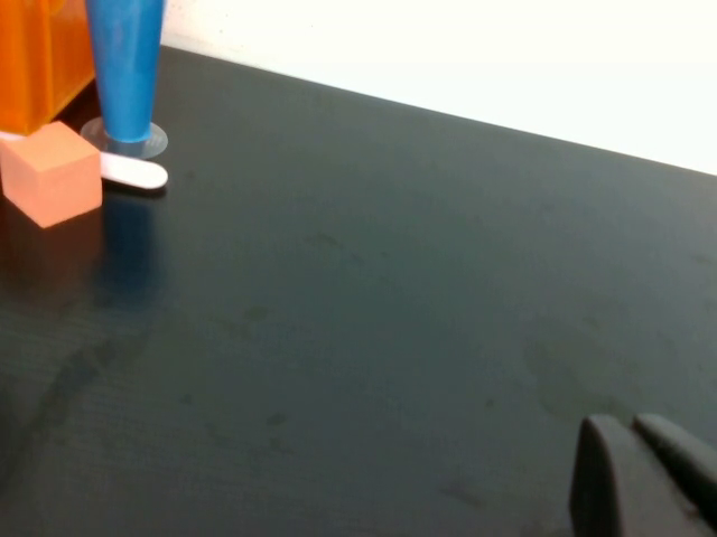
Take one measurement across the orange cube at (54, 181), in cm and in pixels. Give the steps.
Actual size ≈ 4.9 cm
Edges: (35, 133), (69, 218)
Apparent size = √((69 − 35)² + (218 − 133)²) = 92 px
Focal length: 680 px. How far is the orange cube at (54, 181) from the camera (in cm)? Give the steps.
Distance from the camera = focal length × actual size ÷ apparent size = 680 × 4.9 ÷ 92 = 36.2 cm
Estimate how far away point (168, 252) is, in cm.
38.9
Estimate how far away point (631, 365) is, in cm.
41.1
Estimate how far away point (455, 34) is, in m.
0.58
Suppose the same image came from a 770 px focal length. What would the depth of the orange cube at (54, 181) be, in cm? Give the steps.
Distance from the camera = focal length × actual size ÷ apparent size = 770 × 4.9 ÷ 92 = 41.0 cm
